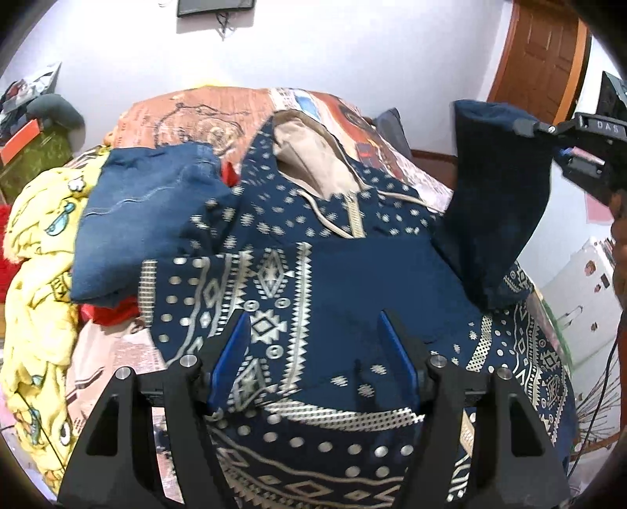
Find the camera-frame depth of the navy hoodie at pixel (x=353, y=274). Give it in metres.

0.236

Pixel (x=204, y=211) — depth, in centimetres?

19.9

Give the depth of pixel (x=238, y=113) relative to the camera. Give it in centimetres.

52.8

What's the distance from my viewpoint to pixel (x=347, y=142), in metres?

0.538

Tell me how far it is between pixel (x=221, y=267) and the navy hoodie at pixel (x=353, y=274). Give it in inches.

4.9

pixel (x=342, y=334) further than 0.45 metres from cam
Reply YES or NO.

NO.

